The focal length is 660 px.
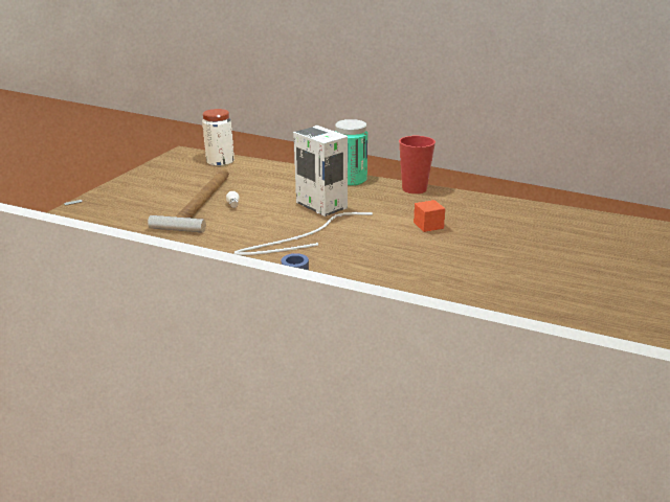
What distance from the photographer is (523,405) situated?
2.408 ft

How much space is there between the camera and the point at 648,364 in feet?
2.137

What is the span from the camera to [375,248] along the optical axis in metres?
1.226

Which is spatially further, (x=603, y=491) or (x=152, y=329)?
(x=152, y=329)

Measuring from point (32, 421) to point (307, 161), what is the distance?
2.333ft

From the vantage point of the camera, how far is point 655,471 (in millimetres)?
701

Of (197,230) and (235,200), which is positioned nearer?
(197,230)

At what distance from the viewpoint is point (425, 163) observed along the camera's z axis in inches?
55.66

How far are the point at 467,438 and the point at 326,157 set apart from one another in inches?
26.49

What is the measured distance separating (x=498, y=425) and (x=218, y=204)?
0.840 m

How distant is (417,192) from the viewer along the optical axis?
57.06 inches

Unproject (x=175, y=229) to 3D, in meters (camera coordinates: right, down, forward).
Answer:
(-0.313, -0.042, 1.288)

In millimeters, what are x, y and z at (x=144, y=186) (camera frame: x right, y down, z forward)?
(-434, -147, 1501)

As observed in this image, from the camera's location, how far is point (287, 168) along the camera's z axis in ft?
5.231

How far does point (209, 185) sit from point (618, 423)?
99.4 cm

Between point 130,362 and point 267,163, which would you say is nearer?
point 130,362

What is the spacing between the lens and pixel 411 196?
4.730 ft
